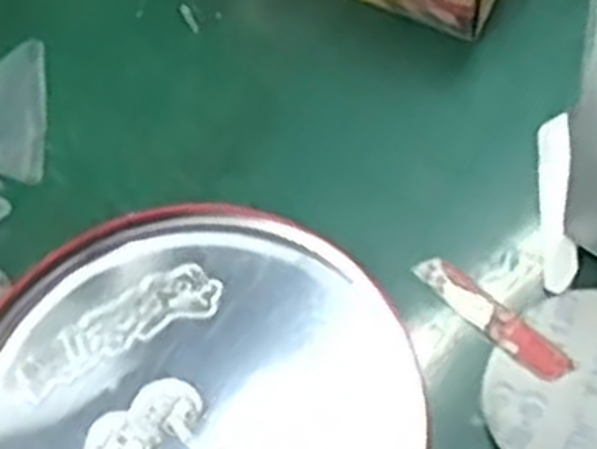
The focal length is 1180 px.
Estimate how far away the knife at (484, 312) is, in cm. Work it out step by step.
Opposite edges: (422, 262), (564, 376)
Physical size parallel to the image plane ≈ 9.9 cm
Size in pixels = √((564 − 422)² + (376 − 262)²) = 182 px
Distance = focal length × physical size / size in pixels = 1180 × 9.9 / 182 = 64.2 cm
